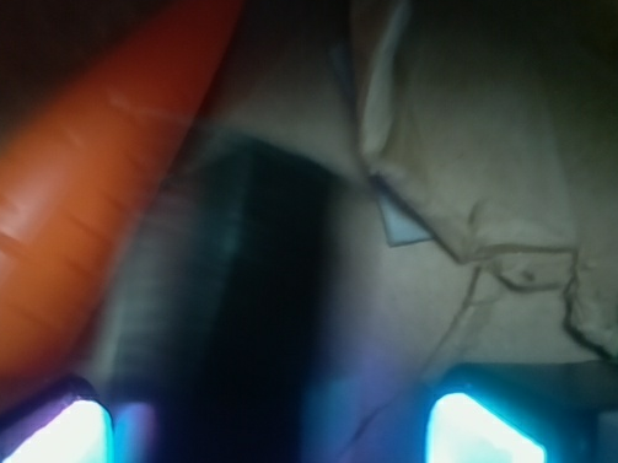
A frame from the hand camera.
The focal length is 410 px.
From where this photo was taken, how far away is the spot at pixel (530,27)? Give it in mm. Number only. 89
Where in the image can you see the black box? (247,332)
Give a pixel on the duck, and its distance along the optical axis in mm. no duck visible
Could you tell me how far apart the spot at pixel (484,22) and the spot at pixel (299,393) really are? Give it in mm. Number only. 86
